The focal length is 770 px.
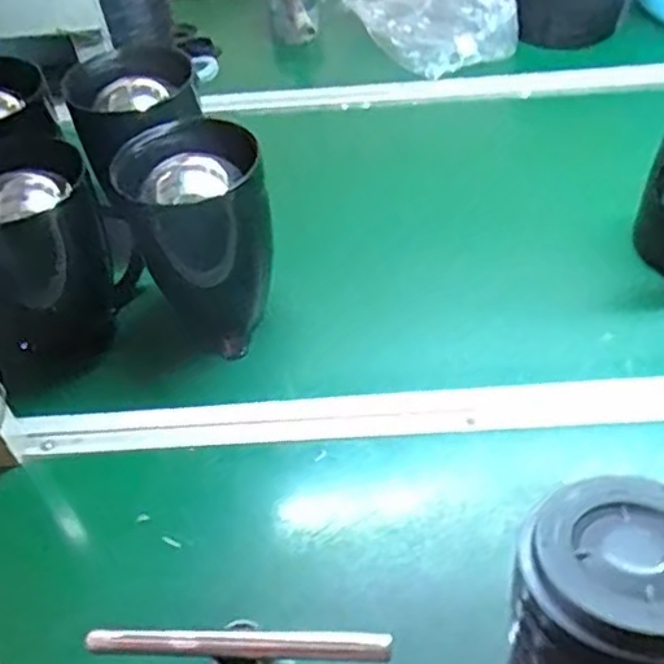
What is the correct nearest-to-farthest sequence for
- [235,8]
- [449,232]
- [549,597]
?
[549,597], [449,232], [235,8]

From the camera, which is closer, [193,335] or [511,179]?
[193,335]

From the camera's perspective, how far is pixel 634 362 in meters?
0.73

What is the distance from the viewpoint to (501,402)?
691 millimetres

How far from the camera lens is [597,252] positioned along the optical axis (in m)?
0.83

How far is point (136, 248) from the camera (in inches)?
31.72

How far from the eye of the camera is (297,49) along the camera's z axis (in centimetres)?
122.1

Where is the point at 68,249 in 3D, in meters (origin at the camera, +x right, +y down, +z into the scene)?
(-0.253, -0.079, 0.754)

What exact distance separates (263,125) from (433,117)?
0.754 ft

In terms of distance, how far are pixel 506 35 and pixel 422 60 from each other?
13.0cm

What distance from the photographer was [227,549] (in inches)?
24.87

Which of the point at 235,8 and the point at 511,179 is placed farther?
the point at 235,8

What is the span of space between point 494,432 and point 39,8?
75.7cm

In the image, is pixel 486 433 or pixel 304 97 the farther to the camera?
pixel 304 97

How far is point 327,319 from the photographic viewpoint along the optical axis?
0.80 m

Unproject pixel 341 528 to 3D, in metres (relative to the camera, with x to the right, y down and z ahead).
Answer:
(0.008, 0.162, 0.632)

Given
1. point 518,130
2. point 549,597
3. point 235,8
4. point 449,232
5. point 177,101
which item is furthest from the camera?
point 235,8

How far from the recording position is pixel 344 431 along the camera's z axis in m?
0.70

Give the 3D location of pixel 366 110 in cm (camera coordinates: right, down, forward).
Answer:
(4.6, -29.6, 104.6)

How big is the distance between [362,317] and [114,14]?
562 mm

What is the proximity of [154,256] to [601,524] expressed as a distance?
559 millimetres

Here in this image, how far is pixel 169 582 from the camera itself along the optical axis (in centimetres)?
62.1

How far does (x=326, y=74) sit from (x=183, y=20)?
0.772 feet
